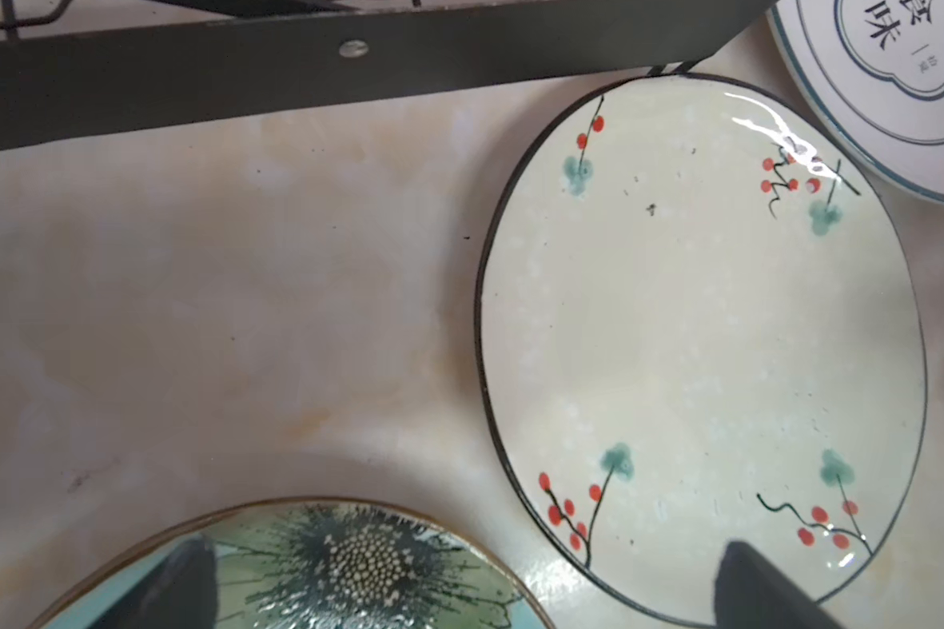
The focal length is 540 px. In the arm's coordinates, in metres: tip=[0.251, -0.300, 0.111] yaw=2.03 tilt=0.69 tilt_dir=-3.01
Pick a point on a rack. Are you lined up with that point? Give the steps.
Rack: pixel (461, 45)
Going straight down, the gripper lands at: (388, 470)
Offset right in the picture ≈ 0.013 m
Offset up in the picture ≈ 0.125 m
Picture right, in the arm's axes = (cos(yaw), sin(yaw)) = (cos(2.03), sin(2.03)) = (-0.443, 0.896)
Picture up, in the arm's axes = (-sin(yaw), cos(yaw)) = (-0.896, -0.443)
Move = offset right * picture right + offset up * picture up = 0.013 * (-0.443, 0.896) + 0.125 * (-0.896, -0.443) = (-0.118, -0.044) m
Target = tip + move = (0.251, -0.300) + (-0.118, -0.044) = (0.133, -0.344) m
Distance to move = sqrt((-0.118)^2 + (-0.044)^2) = 0.126 m
Lined up (within 0.02 m)? 0.126 >= 0.02, so no
